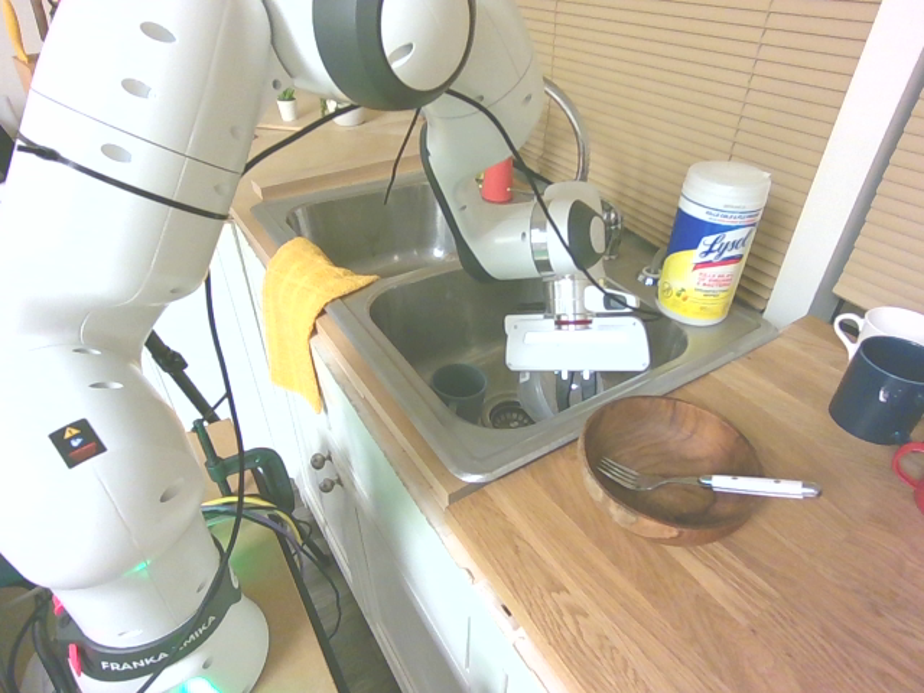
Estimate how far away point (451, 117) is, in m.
0.477
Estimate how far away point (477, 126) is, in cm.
47.9
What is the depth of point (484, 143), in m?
0.500
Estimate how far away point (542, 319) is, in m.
0.784
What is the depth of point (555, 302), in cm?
75.3
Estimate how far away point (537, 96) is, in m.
0.484
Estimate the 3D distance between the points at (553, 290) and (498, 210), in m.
0.134
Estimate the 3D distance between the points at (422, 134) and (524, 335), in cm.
33.3
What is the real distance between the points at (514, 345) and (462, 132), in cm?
37.0
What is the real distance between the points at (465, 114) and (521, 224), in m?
0.216
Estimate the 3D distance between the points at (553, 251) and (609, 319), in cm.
14.3
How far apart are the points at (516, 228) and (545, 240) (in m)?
0.040
